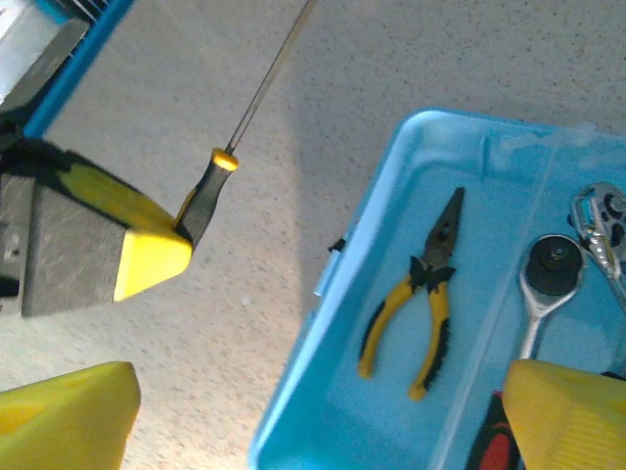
Q: Would the ratchet located at <548, 269> be to the right of the fingers in this picture?
[A] No
[B] Yes
A: [B] Yes
Q: Measured from the camera, is the ratchet located at <548, 269> farther or closer than the orange-handled pliers located at <439, 305>?
[A] closer
[B] farther
A: [A] closer
Q: In the picture, is the orange-handled pliers located at <439, 305> further left or further right than the ratchet located at <548, 269>?
[A] right
[B] left
A: [B] left
